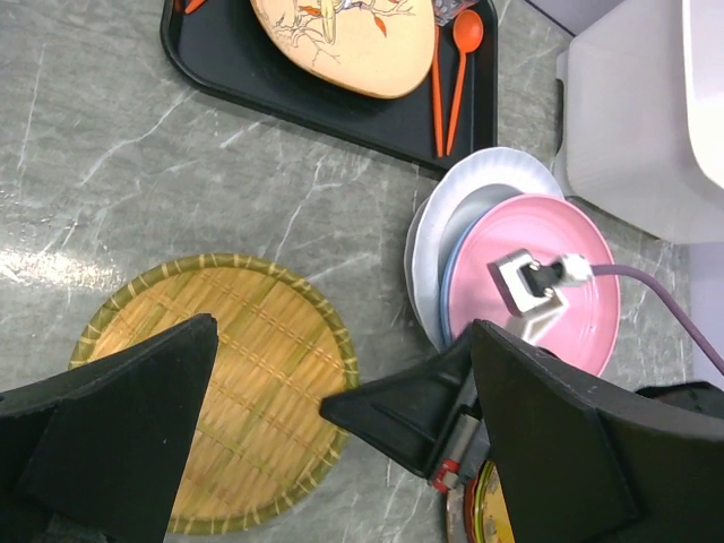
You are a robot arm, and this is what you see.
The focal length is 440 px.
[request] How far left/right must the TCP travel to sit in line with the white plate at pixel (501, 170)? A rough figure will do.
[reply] 13cm right
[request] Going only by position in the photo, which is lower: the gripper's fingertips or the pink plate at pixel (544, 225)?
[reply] the gripper's fingertips
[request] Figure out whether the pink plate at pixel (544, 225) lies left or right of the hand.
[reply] right
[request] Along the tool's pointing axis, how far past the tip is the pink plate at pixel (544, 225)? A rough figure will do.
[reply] approx. 22cm
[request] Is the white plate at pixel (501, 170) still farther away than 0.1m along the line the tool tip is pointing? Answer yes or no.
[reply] yes
